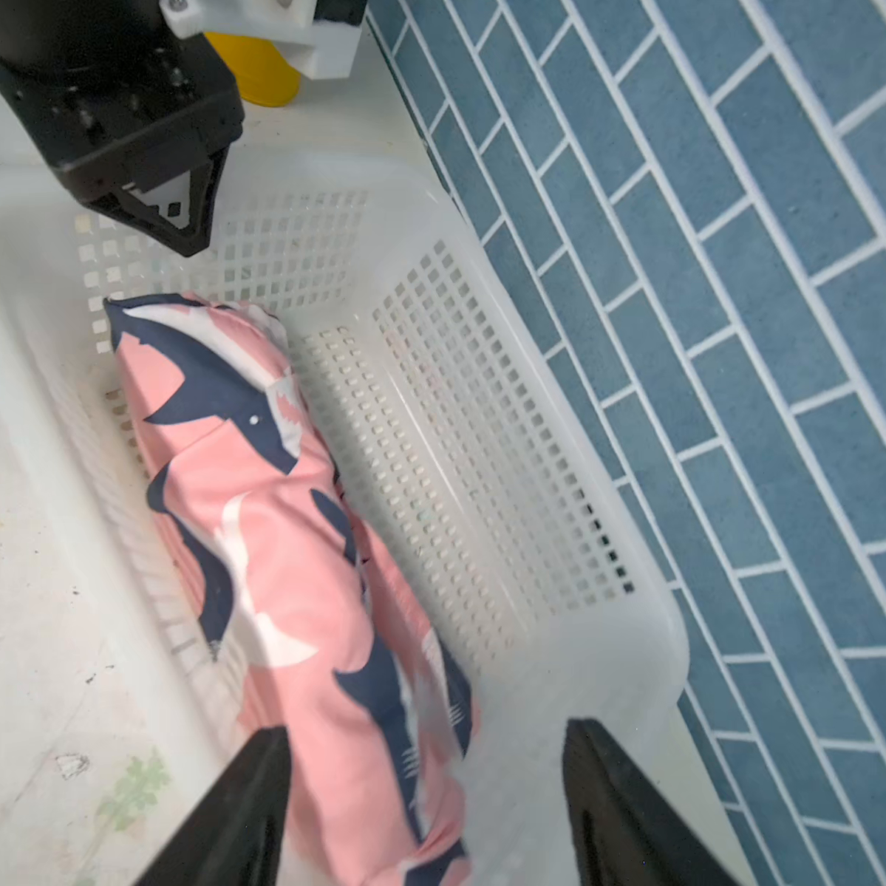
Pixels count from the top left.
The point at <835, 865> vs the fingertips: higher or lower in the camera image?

The point at <835, 865> is lower in the camera image.

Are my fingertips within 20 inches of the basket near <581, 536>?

yes

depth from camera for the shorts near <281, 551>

Close to 8.7 inches.

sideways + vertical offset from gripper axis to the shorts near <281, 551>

The alignment correction needed for the shorts near <281, 551> in gripper coordinates is 2.3 inches to the left and 1.9 inches down.

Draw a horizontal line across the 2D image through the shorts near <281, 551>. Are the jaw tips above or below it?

In the 2D image, the jaw tips are below the shorts near <281, 551>.

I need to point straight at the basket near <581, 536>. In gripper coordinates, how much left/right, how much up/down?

Move 4.2 inches to the right and 3.8 inches down.

